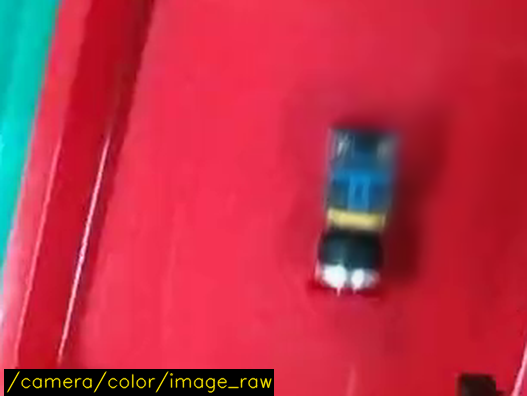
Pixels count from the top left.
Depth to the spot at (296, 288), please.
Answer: 316 mm.
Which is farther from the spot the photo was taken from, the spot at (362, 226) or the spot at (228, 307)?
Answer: The spot at (228, 307).
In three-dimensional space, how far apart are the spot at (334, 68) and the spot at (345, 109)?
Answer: 19 mm.
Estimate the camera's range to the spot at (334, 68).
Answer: 300 mm.
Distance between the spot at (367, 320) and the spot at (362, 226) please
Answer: 63 mm.
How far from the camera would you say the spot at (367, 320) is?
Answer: 315 mm.
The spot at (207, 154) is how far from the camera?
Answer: 311 mm.
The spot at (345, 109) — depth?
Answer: 303 mm.
